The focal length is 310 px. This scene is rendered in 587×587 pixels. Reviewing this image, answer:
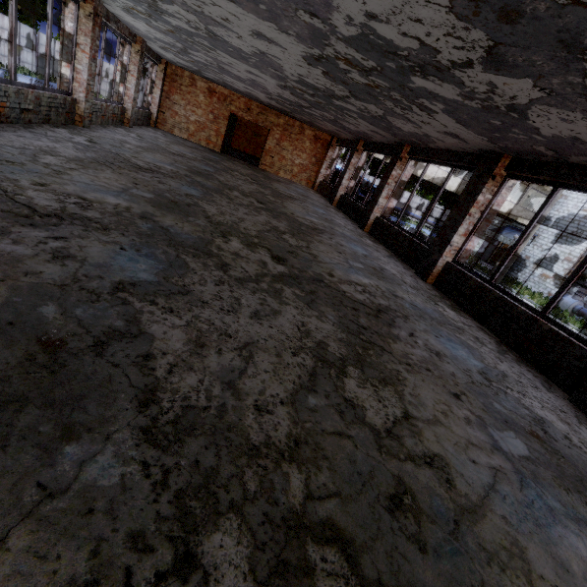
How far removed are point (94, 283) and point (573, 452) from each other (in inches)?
199

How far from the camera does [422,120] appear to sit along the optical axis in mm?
6950

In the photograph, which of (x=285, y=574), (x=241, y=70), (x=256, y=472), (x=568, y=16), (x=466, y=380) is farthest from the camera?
(x=241, y=70)

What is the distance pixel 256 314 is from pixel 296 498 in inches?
75.4

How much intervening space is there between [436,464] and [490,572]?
67cm

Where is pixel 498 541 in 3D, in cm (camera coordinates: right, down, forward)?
(130, 157, 202)

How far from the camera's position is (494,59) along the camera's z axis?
3.36m

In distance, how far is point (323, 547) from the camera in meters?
1.59

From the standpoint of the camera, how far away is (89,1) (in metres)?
7.90

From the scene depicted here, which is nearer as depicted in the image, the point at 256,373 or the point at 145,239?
the point at 256,373

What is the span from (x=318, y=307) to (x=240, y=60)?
8.08 m

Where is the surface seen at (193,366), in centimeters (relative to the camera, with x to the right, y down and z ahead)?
(-75, 54, 234)

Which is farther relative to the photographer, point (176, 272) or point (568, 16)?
point (176, 272)

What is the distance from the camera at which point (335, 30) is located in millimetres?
4253

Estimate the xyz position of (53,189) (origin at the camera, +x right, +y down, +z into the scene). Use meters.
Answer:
(-3.32, -1.44, 4.28)

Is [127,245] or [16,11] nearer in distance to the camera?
[127,245]

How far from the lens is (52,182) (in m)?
4.48

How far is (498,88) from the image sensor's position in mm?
3983

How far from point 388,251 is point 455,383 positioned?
6954 mm

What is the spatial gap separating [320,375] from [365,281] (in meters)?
3.54

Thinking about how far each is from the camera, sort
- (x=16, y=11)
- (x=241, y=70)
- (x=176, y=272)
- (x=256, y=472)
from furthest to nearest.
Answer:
(x=241, y=70) > (x=16, y=11) > (x=176, y=272) > (x=256, y=472)

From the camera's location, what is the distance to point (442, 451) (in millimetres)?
2577

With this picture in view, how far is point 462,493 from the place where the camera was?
2266mm
